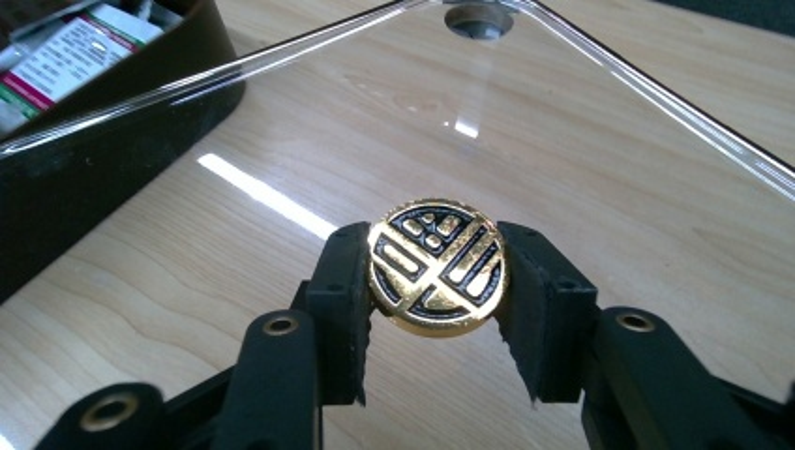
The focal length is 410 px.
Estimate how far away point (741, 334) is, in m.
0.177
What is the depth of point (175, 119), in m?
0.221
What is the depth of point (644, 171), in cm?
22.4
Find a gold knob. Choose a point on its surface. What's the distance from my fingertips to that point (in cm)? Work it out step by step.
Where the fingertips would meet: at (429, 248), depth: about 11.2 cm
Gold knob: at (437, 270), depth: about 8.8 cm
Forward = object depth - fingertip depth = 8.8 - 11.2 = -2.4 cm
Right of the fingertips: about 0.0 cm
Down from the fingertips: about 0.3 cm
Distance = sqrt(forward^2 + right^2 + down^2) = sqrt((-2.4)^2 + 0.0^2 + 0.3^2) = 2.4 cm
